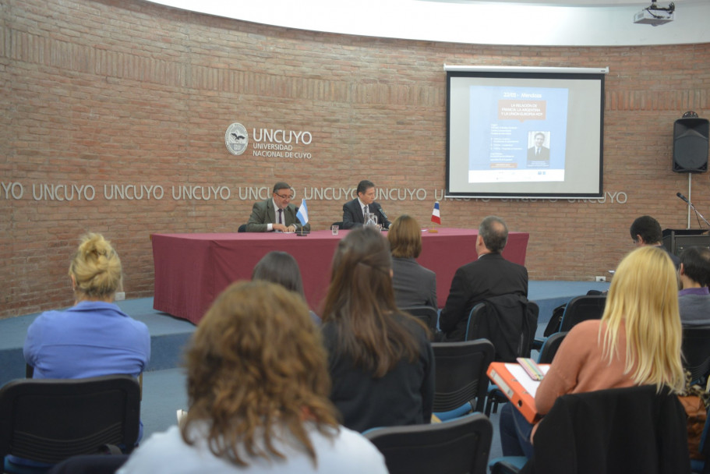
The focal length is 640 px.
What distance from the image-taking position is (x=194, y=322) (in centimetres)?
564

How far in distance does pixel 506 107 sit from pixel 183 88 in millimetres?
4657

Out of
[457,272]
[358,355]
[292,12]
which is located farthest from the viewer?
[292,12]

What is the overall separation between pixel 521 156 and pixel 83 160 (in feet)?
19.7

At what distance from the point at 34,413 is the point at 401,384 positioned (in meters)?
1.31

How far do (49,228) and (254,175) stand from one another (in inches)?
104

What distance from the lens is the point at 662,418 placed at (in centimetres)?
201

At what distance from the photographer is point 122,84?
707cm

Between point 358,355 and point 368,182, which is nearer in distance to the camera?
point 358,355

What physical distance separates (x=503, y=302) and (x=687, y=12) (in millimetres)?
7931

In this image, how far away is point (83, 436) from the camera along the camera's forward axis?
2338mm

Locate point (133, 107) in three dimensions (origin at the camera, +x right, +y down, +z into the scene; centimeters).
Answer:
(-250, -146, 718)

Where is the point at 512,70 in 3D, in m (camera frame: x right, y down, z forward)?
(2.31, -2.44, 9.33)

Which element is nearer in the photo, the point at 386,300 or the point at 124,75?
the point at 386,300

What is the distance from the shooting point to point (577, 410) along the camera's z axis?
1.92m

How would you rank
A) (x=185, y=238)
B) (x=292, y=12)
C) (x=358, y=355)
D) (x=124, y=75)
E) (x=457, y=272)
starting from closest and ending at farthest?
(x=358, y=355) < (x=457, y=272) < (x=185, y=238) < (x=124, y=75) < (x=292, y=12)

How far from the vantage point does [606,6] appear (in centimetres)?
939

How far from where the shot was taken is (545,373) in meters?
2.50

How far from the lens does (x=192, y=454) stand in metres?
1.05

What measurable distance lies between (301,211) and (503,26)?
5.02 meters

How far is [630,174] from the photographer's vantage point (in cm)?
955

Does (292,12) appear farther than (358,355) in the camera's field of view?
Yes

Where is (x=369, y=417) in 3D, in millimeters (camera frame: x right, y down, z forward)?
(45, 549, 1934)
